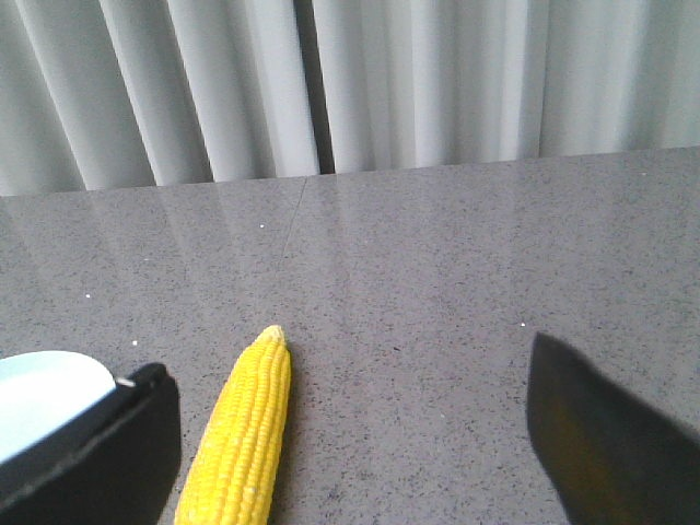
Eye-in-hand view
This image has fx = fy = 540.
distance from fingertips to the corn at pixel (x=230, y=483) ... 0.216 meters
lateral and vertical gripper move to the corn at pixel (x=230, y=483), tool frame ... 0.068 meters left, 0.154 meters down
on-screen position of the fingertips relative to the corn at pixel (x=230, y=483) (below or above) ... above
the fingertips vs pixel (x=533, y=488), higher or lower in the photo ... higher
